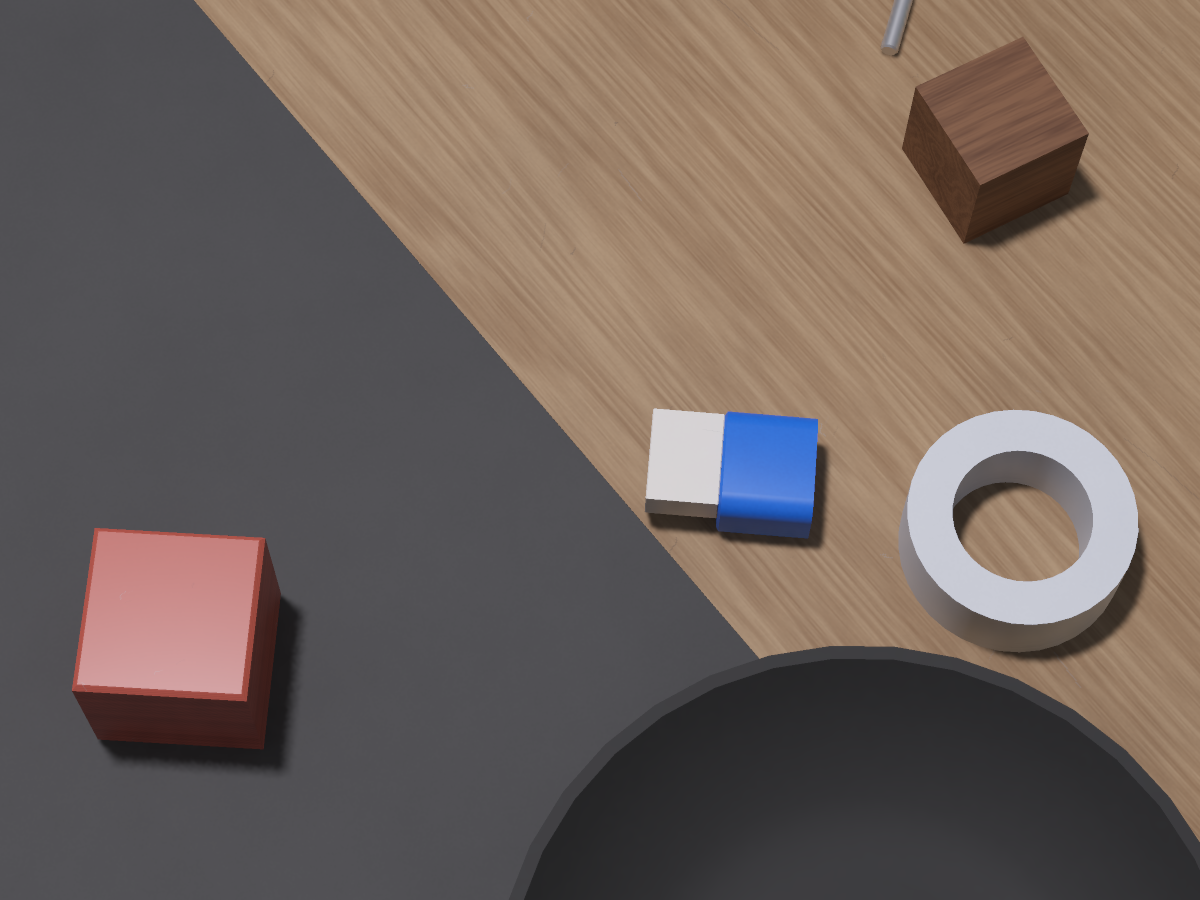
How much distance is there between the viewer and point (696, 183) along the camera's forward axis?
26.86 inches

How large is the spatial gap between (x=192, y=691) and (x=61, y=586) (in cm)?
6.5

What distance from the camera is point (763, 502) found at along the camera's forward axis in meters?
0.63

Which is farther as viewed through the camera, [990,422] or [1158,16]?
[1158,16]

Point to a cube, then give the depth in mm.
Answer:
[993,139], 653 mm

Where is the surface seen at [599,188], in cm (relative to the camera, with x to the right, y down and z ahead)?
(0.0, -6.4, 68.1)

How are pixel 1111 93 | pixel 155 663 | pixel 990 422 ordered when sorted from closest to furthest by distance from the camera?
pixel 155 663, pixel 990 422, pixel 1111 93

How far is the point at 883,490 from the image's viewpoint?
651 millimetres

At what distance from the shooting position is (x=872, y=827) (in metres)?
0.61

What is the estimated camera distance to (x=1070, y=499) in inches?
25.28

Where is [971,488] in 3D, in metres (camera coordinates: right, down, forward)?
(0.087, 0.009, 0.648)

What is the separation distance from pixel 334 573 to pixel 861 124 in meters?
0.17

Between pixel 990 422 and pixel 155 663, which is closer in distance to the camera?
pixel 155 663

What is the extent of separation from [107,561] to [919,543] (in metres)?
0.18

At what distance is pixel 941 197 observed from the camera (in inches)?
26.61

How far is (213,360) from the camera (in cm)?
66.2

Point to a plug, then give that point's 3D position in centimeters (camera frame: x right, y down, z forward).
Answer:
(734, 470), at (3.1, 0.5, 63.3)

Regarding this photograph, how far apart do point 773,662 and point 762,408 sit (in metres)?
0.08

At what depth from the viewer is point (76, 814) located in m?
0.62
